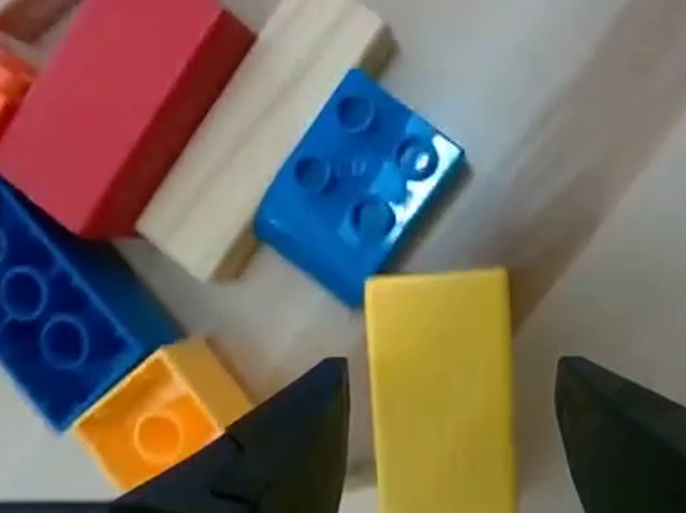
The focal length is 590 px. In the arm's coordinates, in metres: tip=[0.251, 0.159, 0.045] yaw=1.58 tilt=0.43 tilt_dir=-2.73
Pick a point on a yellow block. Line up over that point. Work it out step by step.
Yellow block: pixel (436, 405)
Where the gripper would land: (457, 379)
Offset right in the picture ≈ -0.004 m
Offset up in the picture ≈ -0.006 m
Picture right, in the arm's axes = (cos(yaw), sin(yaw)) = (cos(1.58), sin(1.58)) = (-0.009, 1.000)
Picture up, in the arm's axes = (-sin(yaw), cos(yaw)) = (-1.000, -0.009)
Move = offset right × picture right + offset up × picture up = -0.004 × (-0.009, 1.000) + (-0.006) × (-1.000, -0.009) = (0.006, -0.004) m
New position = tip + move = (0.251, 0.159) + (0.006, -0.004) = (0.257, 0.155) m
Length of the move = √(0.006² + (-0.004)²) = 0.007 m
Lined up already (within 0.02 m)? 0.007 < 0.02, so yes
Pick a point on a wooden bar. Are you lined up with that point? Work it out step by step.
Wooden bar: pixel (265, 125)
Where the gripper would land: (457, 379)
Offset right in the picture ≈ -0.045 m
Offset up in the picture ≈ 0.057 m
Picture right, in the arm's axes = (cos(yaw), sin(yaw)) = (cos(1.58), sin(1.58)) = (-0.009, 1.000)
Picture up, in the arm's axes = (-sin(yaw), cos(yaw)) = (-1.000, -0.009)
Move = offset right × picture right + offset up × picture up = -0.045 × (-0.009, 1.000) + 0.057 × (-1.000, -0.009) = (-0.057, -0.046) m
New position = tip + move = (0.251, 0.159) + (-0.057, -0.046) = (0.194, 0.113) m
Length of the move = √((-0.057)² + (-0.046)²) = 0.073 m
Lined up (within 0.02 m)? 0.073 ≥ 0.02, so no
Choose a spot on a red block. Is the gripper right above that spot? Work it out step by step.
Red block: pixel (122, 87)
Where the gripper would land: (457, 379)
Offset right in the picture ≈ -0.072 m
Offset up in the picture ≈ 0.063 m
Picture right, in the arm's axes = (cos(yaw), sin(yaw)) = (cos(1.58), sin(1.58)) = (-0.009, 1.000)
Picture up, in the arm's axes = (-sin(yaw), cos(yaw)) = (-1.000, -0.009)
Move = offset right × picture right + offset up × picture up = -0.072 × (-0.009, 1.000) + 0.063 × (-1.000, -0.009) = (-0.062, -0.073) m
New position = tip + move = (0.251, 0.159) + (-0.062, -0.073) = (0.189, 0.086) m
Length of the move = √((-0.062)² + (-0.073)²) = 0.096 m
Lined up (within 0.02 m)? 0.096 ≥ 0.02, so no
